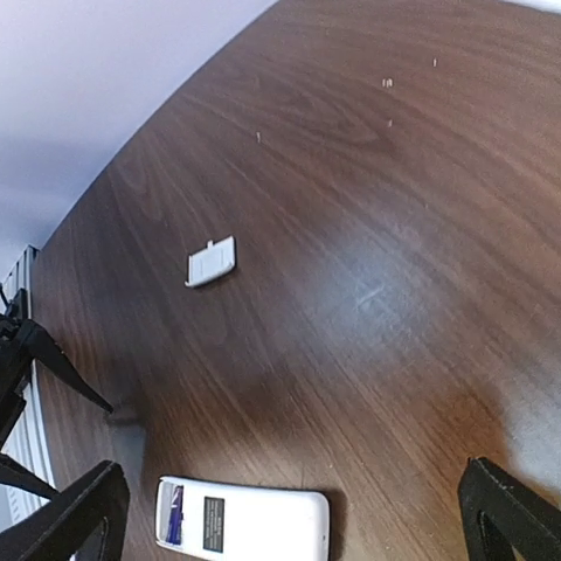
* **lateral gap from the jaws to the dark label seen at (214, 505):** 4.9 centimeters to the left
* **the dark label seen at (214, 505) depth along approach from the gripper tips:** 8.3 centimeters
